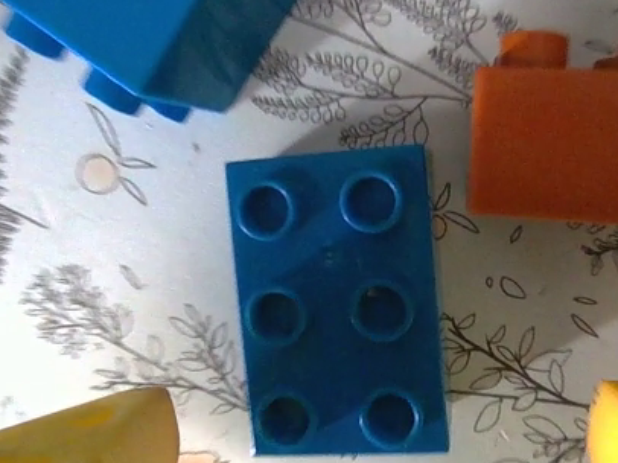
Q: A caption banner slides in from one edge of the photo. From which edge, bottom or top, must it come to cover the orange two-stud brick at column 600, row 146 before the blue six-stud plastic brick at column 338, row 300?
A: Top.
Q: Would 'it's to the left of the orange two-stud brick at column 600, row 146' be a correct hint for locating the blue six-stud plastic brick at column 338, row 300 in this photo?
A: Yes.
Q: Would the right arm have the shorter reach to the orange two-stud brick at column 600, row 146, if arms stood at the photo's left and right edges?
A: Yes.
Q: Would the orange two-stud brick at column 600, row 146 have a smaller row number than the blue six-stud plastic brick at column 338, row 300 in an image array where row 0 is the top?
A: Yes.
